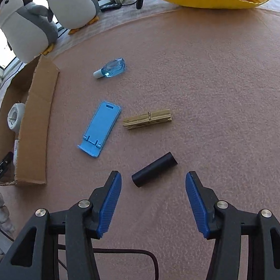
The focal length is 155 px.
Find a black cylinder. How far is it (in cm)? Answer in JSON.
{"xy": [154, 169], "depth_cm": 16.1}
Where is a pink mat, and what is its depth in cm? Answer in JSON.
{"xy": [227, 85], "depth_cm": 18.1}
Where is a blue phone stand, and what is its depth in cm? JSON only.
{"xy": [99, 128], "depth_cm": 20.4}
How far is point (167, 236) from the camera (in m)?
0.147
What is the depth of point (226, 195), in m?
0.146
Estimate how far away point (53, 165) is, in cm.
21.3
